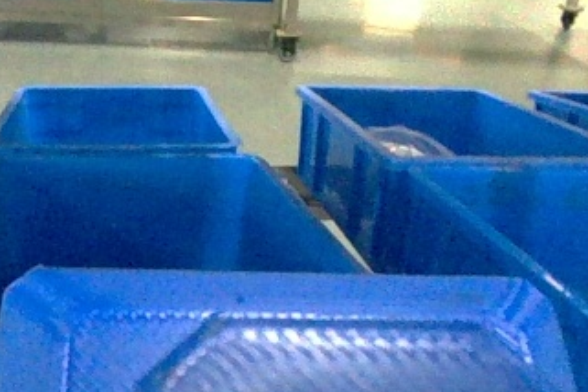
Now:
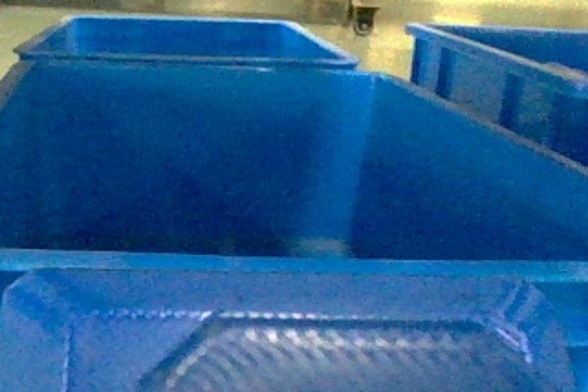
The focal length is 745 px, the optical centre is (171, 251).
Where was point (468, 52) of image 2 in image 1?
[332, 120]
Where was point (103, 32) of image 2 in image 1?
[50, 108]
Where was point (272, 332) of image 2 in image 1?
moved
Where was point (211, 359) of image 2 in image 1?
moved
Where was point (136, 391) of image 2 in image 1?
moved
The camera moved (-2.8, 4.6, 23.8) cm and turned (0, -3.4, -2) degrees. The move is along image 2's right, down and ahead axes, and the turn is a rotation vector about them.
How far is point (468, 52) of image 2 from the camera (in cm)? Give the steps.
Same point in image 1: (332, 120)
Lens distortion: small
With the camera's turn undone = (332, 120) rotated by (0, 3.4, 2) degrees = (383, 125)
Parallax in x = 383 - 468 = -85 px
Pixels from centre = 383 - 171 = 212 px
Depth = (focal length * move right - pixels from centre * move ahead) / parallax = (745 * (-2.8) - 212 * 23.8) / (-85) = (-2086 - 5045.6) / (-85) = -7131.6 / (-85) = 83.9 cm
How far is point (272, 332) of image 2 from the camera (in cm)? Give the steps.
Same point in image 1: it moved, so can't triangulate
Depth by eye ≈ 8.4 cm
